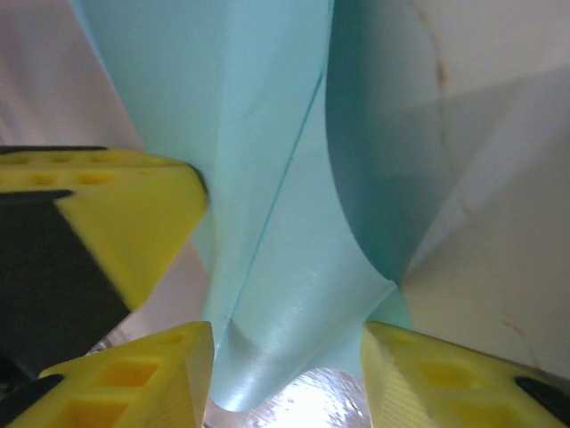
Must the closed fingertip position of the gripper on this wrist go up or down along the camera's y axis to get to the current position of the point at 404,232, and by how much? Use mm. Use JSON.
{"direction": "up", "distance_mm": 30}

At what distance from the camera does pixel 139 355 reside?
0.236ft

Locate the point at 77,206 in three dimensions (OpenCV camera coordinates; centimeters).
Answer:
(-4.7, -0.2, 7.9)

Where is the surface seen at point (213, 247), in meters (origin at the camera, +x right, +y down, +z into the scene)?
(-0.025, 0.012, 0.125)

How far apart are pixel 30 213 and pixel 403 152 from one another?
79mm

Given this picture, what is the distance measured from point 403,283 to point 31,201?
3.29 inches

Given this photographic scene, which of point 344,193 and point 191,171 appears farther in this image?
point 191,171

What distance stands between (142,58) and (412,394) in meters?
0.108

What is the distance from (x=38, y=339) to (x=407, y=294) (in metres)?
0.091

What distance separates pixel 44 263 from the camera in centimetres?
8.1

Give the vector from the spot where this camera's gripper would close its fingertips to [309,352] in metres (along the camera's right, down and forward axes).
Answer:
(0.007, 0.010, 0.016)

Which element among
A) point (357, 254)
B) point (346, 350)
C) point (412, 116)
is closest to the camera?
point (412, 116)

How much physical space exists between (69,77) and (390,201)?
138 mm

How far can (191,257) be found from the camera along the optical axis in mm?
143

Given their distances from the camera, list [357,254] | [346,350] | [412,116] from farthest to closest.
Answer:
[346,350]
[357,254]
[412,116]

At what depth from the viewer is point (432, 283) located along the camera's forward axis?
2.87 inches

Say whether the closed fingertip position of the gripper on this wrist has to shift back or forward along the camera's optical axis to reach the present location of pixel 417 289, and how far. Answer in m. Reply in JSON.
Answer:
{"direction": "back", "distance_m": 0.018}

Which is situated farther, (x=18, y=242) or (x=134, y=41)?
(x=134, y=41)

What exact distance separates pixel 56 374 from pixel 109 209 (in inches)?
1.46

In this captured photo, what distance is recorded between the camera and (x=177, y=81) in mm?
96

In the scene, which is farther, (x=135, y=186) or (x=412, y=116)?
(x=135, y=186)

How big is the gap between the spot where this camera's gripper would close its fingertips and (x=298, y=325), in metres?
0.010

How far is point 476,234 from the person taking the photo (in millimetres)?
62

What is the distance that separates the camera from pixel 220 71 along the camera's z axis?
8.4 cm

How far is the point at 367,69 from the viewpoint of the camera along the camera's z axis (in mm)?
61

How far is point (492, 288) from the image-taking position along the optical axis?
0.065 meters

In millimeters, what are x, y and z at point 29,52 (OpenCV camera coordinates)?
(-112, -72, 153)
